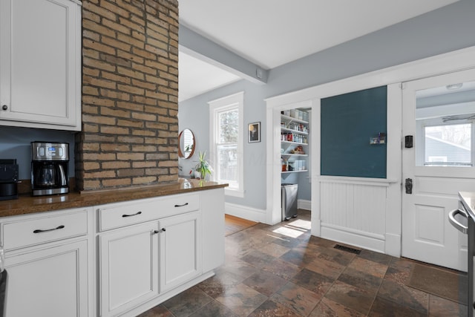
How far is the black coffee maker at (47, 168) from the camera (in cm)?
151.4
